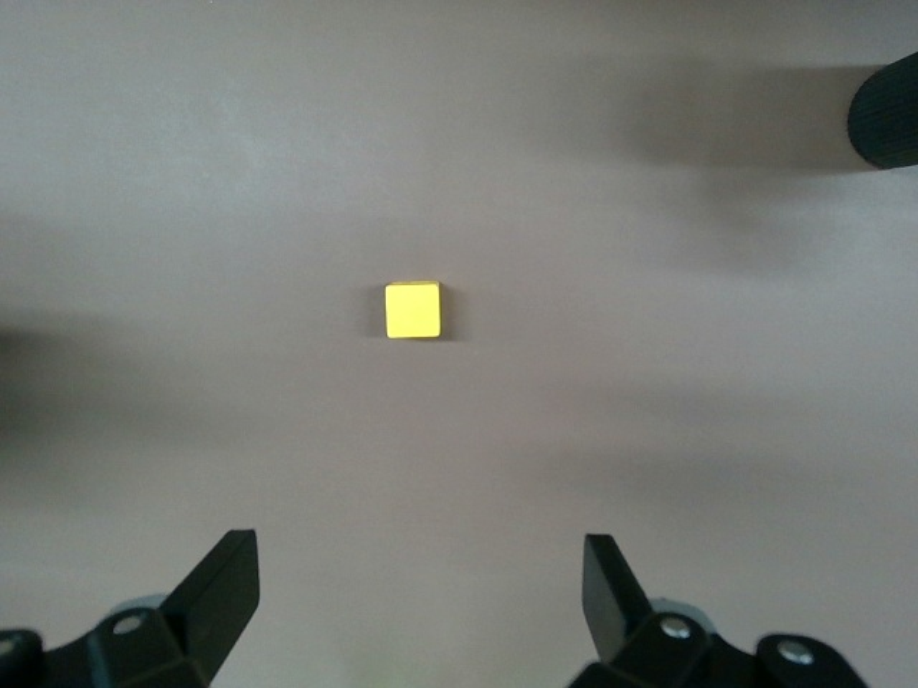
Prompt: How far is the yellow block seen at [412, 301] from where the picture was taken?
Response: 51.7 centimetres.

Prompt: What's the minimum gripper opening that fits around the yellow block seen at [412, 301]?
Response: Around 4.9 centimetres across.

